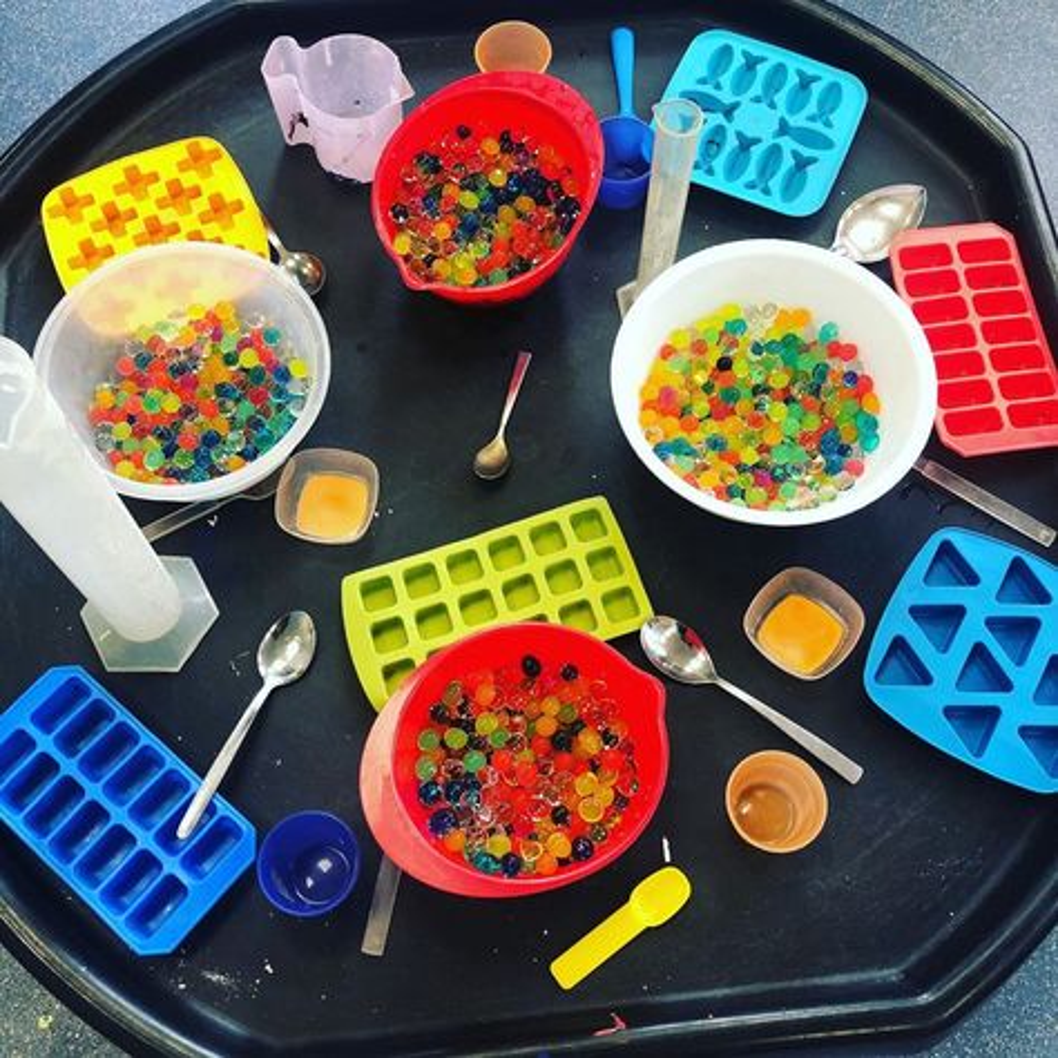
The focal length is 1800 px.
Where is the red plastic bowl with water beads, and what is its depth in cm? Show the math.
Position in the image: (525, 784)
Edges: (369, 822), (664, 701)
Span in the image = √((664 − 369)² + (822 − 701)²) = 319 px
True span ≈ 23.2 cm
Distance = focal length × true span ÷ span in the image = 1800 × 23.2 ÷ 319 = 130.9 cm
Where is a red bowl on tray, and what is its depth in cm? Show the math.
Position in the image: (414, 715)
Edges: (367, 818), (659, 681)
Span in the image = √((659 − 367)² + (818 − 681)²) = 323 px
True span ≈ 22.9 cm
Distance = focal length × true span ÷ span in the image = 1800 × 22.9 ÷ 323 = 127.6 cm
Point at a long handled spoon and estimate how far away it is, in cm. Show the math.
Position in the image: (701, 668)
Edges: (641, 628), (860, 777)
Span in the image = √((860 − 641)² + (777 − 628)²) = 265 px
True span ≈ 20.2 cm
Distance = focal length × true span ÷ span in the image = 1800 × 20.2 ÷ 265 = 137.2 cm
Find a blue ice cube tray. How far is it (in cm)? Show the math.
Position in the image: (768, 119)
Edges: (688, 47), (833, 181)
Span in the image = √((833 − 688)² + (181 − 47)²) = 197 px
True span ≈ 16.6 cm
Distance = focal length × true span ÷ span in the image = 1800 × 16.6 ÷ 197 = 151.7 cm
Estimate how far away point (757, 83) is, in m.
1.532
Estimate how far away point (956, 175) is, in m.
1.545
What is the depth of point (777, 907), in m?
1.340
